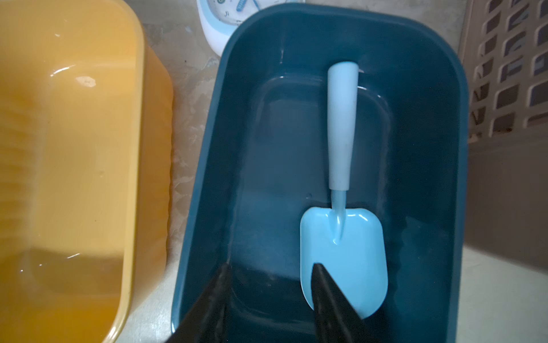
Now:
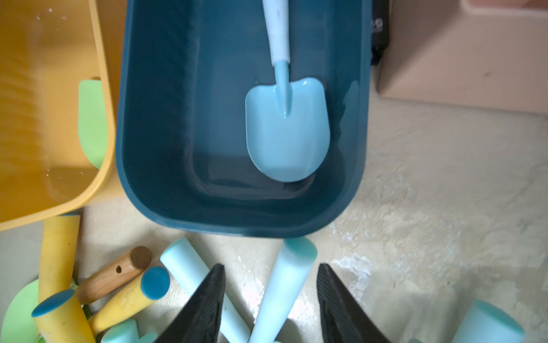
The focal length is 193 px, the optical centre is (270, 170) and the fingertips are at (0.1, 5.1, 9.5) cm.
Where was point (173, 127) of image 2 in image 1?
[219, 240]
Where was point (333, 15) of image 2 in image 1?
[392, 151]
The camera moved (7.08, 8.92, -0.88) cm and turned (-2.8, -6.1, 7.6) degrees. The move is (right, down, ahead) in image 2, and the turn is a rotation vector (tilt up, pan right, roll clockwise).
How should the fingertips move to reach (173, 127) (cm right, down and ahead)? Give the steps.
Match in image 1: (219, 240)
Lens distortion: small
With the camera's turn undone = (219, 240) rotated by (2.8, 6.1, -7.6) degrees = (250, 233)
Parallax in y = 233 - 127 = 106 px
Pixels from centre = 233 - 170 = 63 px
Depth = (focal length · move down - pixels from centre · move ahead) / parallax = (193 · 8.92 - 63 · (-0.88)) / 106 = (1721.56 - (-55.44)) / 106 = 1777 / 106 = 16.8 cm
Right of the camera ≈ -8.5 cm
Down from the camera ≈ -3.5 cm
From the fingertips = (right, down, depth) - fingertips = (-8.5, -3.5, 16.8) - (0.1, 5.1, 9.5) = (-8.6, -8.6, 7.3) cm
If I closed now, would that point be between the fingertips? no
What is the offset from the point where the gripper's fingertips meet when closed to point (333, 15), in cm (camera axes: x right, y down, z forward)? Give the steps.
Match in image 1: (392, 151)
Lens distortion: small, but non-square pixels can throw off triangulation
Estimated depth ≈ 17.4 cm
Right of the camera ≈ 5.7 cm
Down from the camera ≈ -13.0 cm
From the fingertips = (right, down, depth) - fingertips = (5.7, -13.0, 17.4) - (0.1, 5.1, 9.5) = (5.6, -18.1, 7.9) cm
If I closed now, would that point be between the fingertips? no
